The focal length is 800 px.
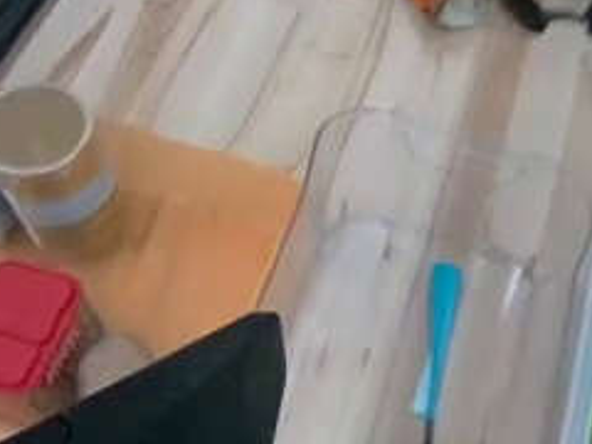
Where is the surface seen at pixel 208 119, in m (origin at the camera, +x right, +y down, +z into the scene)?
(-0.060, -0.074, 0.601)

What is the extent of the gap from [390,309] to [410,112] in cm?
16.3

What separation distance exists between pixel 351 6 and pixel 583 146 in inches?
8.70

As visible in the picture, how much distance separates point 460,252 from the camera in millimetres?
550

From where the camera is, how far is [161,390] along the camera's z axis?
8.4 centimetres

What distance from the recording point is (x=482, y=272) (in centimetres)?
54.3

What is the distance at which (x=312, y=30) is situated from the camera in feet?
2.108

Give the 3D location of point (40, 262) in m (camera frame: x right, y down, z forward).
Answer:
(-0.155, 0.025, 0.547)

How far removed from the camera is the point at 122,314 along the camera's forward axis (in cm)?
53.2

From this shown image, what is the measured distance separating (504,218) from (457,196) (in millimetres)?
38

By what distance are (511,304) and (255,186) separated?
188mm

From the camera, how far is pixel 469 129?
0.600 m

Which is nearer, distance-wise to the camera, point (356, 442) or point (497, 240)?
point (356, 442)

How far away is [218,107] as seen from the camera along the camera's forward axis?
0.607m

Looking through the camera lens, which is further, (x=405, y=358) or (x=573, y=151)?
(x=573, y=151)

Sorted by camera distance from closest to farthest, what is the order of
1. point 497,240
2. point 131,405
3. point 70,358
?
point 131,405, point 70,358, point 497,240

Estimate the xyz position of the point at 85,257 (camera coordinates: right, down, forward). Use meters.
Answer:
(-0.128, 0.022, 0.542)

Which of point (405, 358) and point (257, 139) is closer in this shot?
point (405, 358)

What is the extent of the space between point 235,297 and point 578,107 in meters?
0.305

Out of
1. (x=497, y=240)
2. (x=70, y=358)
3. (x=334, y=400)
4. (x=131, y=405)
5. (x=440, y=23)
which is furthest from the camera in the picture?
(x=440, y=23)

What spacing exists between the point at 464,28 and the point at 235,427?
603 mm

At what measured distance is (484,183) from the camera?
1.893ft

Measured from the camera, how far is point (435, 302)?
0.527 metres
